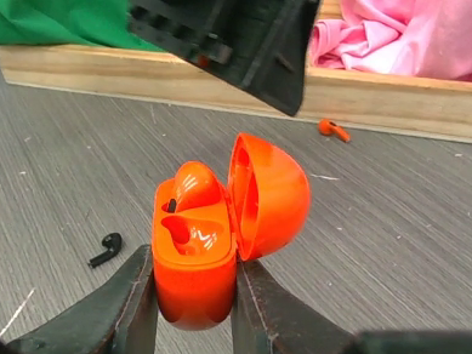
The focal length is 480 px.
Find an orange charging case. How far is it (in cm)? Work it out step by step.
Pixel: (249, 217)
Edges: (157, 294), (279, 149)
Size in the image = √((279 − 157)² + (294 − 149)²) = 189 px
Real size ≈ 4.6 cm
Depth = focal length × real size / size in the image = 480 × 4.6 / 189 = 11.7 cm
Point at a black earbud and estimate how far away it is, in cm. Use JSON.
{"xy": [112, 241], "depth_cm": 35.1}
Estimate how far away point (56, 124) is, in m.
0.493
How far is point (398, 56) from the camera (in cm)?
46.4
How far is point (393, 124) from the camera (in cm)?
43.6
